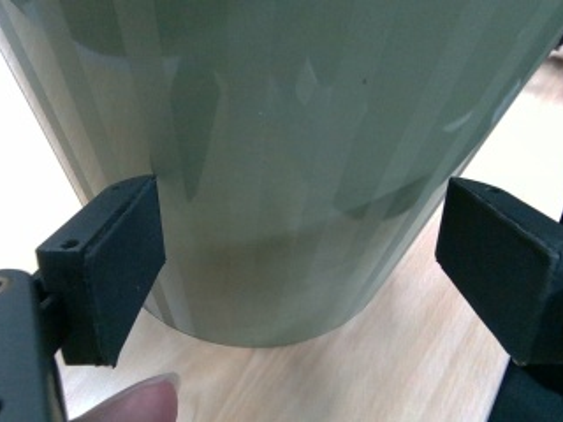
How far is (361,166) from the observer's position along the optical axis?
0.333 feet

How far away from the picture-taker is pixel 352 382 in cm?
17.0

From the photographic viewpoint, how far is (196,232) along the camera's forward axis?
108 millimetres

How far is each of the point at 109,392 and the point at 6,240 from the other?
109 mm

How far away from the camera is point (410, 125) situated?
0.095 metres

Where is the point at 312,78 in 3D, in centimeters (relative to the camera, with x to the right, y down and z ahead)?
(0.7, -2.8, 8.1)

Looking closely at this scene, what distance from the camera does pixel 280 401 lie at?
0.528 feet

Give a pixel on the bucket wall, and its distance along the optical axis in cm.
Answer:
(294, 159), 9.7 cm

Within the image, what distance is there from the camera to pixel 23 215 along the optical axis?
217 mm

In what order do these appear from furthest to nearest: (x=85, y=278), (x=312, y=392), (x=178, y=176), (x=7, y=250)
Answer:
1. (x=7, y=250)
2. (x=312, y=392)
3. (x=178, y=176)
4. (x=85, y=278)

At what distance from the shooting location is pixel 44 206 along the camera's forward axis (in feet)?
0.732

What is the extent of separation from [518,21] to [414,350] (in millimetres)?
149

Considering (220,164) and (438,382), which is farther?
(438,382)

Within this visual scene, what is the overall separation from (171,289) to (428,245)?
0.510 ft

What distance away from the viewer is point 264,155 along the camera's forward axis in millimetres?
96

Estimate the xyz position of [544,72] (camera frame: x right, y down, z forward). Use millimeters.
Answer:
(294, -154, 424)

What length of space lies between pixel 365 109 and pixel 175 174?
4.7cm

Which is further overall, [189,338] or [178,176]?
[189,338]
